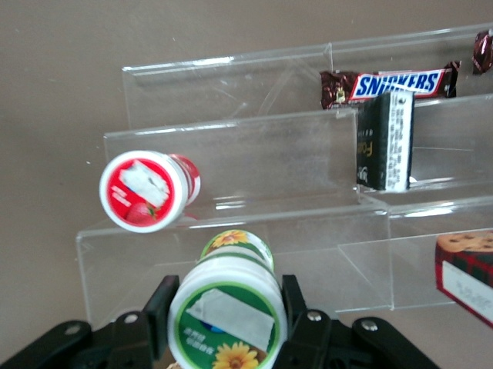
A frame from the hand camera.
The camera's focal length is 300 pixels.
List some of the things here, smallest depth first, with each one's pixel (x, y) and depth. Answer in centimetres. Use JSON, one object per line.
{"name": "red cookie box", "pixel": [464, 260], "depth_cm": 18.3}
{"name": "red and white container", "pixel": [142, 191], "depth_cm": 19.2}
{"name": "clear acrylic display rack", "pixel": [288, 180], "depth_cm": 29.0}
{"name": "brown candy bar", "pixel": [339, 88], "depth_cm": 31.1}

